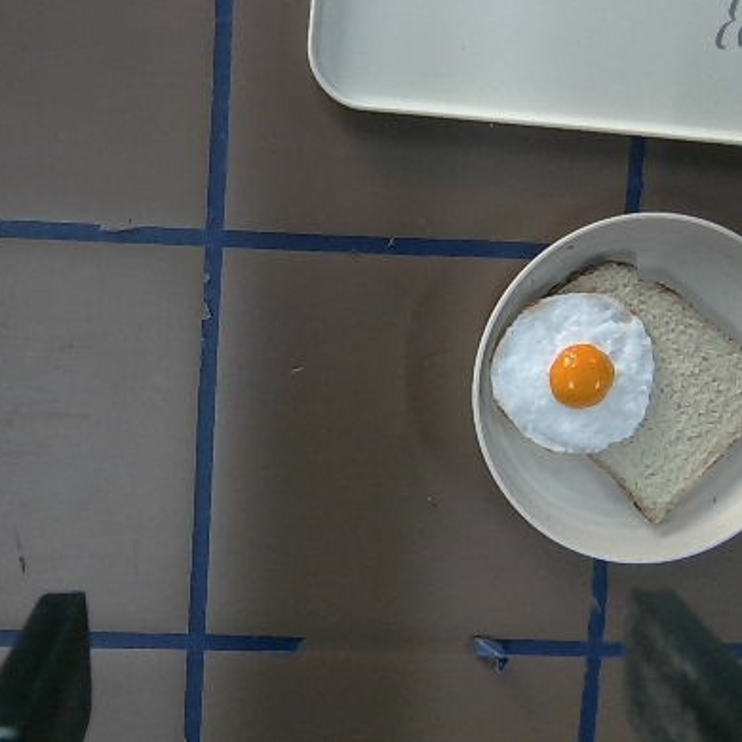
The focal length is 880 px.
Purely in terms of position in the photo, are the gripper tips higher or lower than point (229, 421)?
lower

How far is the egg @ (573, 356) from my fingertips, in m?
~0.357 meters

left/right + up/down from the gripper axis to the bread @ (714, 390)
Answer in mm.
235 millimeters to the right / 32 millimeters down

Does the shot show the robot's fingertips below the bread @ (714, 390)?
yes

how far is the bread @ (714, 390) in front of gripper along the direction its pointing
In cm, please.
~34.0 centimeters

